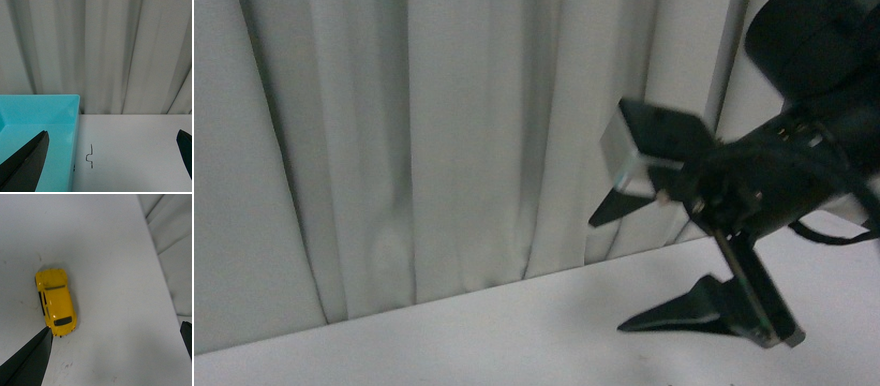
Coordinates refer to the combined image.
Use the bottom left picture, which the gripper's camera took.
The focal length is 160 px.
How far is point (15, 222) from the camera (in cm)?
26.7
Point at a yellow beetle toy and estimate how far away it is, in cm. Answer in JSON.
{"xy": [55, 301], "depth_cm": 21.5}
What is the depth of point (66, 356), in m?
0.248
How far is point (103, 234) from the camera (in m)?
0.336
